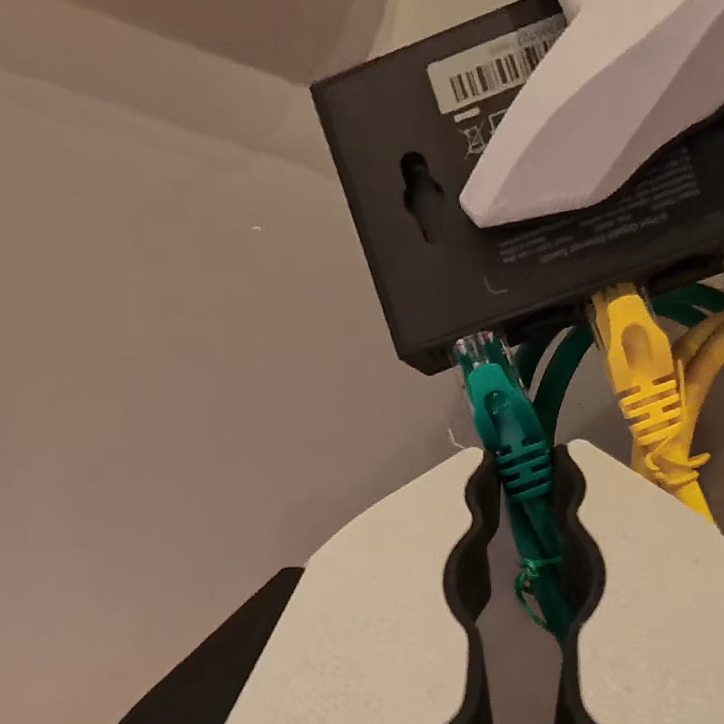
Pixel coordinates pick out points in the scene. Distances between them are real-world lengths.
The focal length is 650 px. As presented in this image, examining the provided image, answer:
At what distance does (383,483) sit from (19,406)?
14.3 cm

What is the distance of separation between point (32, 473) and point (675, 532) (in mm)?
270

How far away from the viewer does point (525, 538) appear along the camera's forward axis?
124 millimetres

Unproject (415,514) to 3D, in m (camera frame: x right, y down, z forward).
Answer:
(0.009, 0.025, 0.102)

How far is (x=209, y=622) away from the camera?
11.19 inches

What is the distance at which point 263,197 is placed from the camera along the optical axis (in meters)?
0.320

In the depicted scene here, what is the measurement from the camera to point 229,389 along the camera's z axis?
30.4 centimetres

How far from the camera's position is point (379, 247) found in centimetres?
13.0

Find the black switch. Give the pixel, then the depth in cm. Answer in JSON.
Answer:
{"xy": [420, 196], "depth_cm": 13.0}

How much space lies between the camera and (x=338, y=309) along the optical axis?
1.022 feet

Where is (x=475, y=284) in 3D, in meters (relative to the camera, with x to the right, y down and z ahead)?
(0.022, -0.013, 0.124)

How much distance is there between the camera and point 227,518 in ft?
0.961

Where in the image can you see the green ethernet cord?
(522, 457)

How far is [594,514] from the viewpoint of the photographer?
95mm
